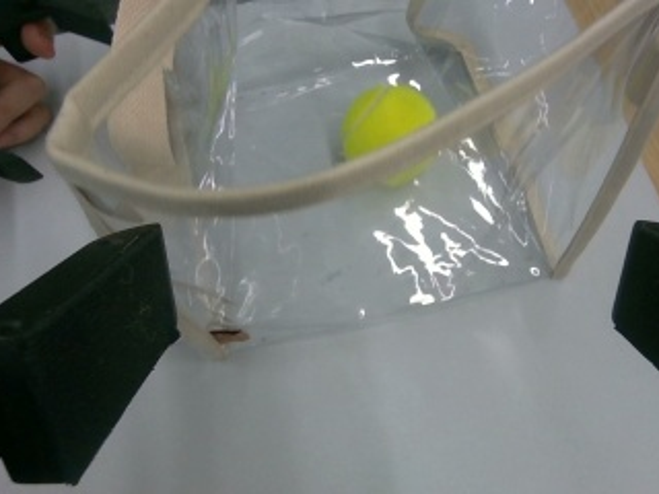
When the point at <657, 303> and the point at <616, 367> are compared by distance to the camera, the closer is the point at <657, 303>.
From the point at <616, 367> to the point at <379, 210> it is 194 mm.
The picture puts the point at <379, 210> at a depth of 330 mm.
